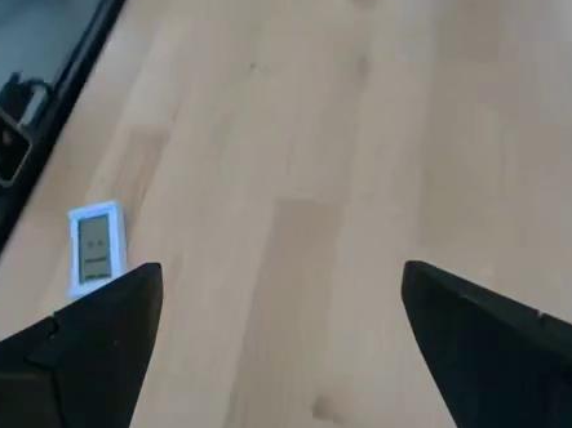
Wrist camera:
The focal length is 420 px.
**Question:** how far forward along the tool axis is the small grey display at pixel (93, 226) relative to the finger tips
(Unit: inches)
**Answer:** 6.7 in forward.

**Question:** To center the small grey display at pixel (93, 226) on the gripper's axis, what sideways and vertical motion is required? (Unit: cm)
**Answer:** It's 11.8 cm left and 5.7 cm down.

